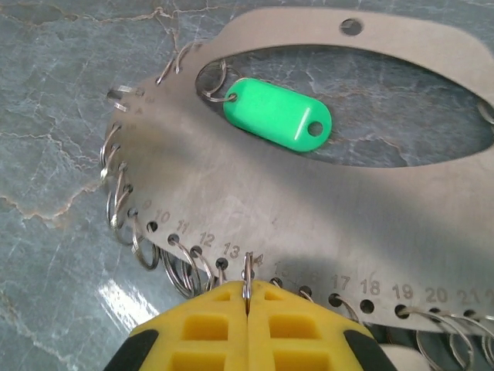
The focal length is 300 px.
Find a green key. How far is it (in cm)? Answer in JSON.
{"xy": [290, 119], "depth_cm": 12.2}
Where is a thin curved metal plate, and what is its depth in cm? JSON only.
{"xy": [397, 236], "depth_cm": 9.9}
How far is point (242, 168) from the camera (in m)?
0.116
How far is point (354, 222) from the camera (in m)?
0.103
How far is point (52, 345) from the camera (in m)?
0.121
